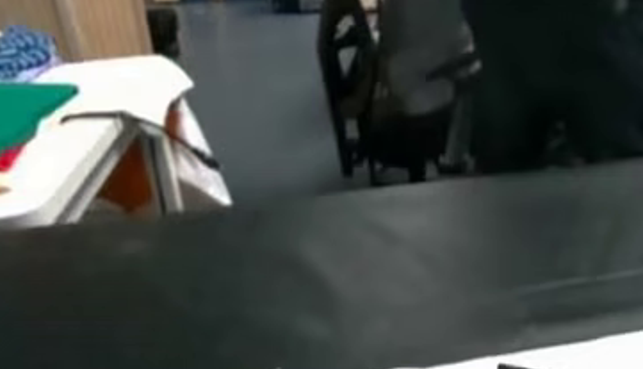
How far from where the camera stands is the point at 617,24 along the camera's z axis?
3.189ft

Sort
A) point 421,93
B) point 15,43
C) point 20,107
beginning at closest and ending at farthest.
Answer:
point 20,107
point 15,43
point 421,93

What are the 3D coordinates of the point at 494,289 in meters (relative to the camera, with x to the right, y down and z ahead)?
(0.102, 0.061, 0.332)

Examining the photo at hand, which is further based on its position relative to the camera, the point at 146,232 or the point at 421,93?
the point at 421,93

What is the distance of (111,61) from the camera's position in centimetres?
100.6

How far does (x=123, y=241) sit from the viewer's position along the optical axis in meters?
0.431

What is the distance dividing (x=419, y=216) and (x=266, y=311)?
5.37 inches

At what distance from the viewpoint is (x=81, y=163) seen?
2.040ft

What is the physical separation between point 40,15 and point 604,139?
1.682 metres

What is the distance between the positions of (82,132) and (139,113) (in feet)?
0.345

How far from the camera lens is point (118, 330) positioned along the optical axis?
0.339 meters

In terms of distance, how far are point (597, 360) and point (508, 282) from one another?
7.8 cm

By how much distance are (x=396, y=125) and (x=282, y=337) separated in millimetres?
1376

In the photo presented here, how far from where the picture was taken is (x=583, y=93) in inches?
41.04

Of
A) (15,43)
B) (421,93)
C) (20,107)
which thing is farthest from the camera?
(421,93)

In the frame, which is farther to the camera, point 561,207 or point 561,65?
point 561,65

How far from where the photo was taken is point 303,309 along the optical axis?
33.8cm

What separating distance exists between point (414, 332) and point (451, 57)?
1.253 meters

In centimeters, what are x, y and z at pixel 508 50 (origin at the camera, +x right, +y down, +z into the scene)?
(35.9, -25.3, 111.7)

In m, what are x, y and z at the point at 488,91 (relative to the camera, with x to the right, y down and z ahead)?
(0.359, -0.195, 1.244)

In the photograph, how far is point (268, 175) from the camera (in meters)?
2.313

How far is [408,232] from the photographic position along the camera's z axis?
1.310 feet

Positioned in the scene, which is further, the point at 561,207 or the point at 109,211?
the point at 109,211
